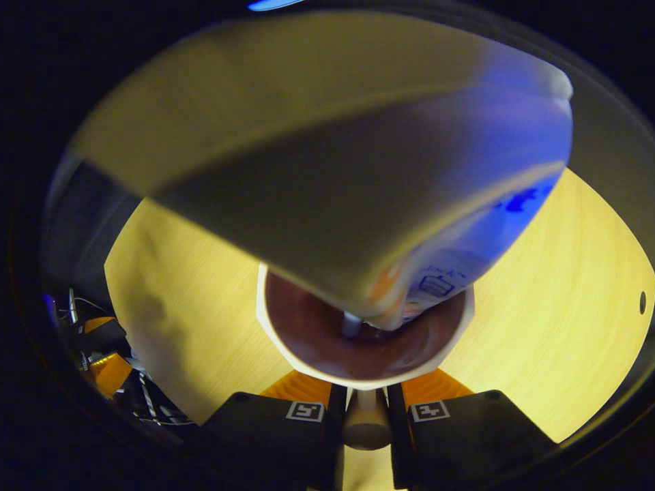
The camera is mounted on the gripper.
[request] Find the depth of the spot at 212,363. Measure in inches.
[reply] I'd estimate 7.8 in.
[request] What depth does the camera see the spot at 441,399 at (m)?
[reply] About 0.055 m.
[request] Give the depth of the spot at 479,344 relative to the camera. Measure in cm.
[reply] Roughly 14.5 cm from the viewpoint.
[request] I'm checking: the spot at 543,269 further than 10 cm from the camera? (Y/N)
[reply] Y
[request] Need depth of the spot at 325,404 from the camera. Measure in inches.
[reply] 2.6 in from the camera.
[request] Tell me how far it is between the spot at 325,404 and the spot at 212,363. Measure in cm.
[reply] approx 21.0 cm
